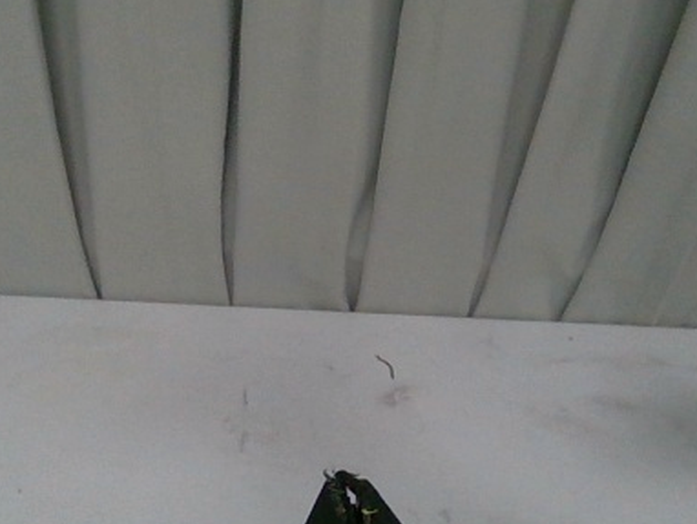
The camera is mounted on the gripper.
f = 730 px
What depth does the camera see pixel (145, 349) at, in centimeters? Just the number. 60.6
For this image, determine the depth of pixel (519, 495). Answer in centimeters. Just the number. 50.0
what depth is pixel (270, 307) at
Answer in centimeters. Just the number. 68.3
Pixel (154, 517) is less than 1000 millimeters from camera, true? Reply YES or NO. YES
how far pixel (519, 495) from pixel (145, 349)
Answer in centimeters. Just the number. 32.1
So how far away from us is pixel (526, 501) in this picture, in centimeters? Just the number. 49.7
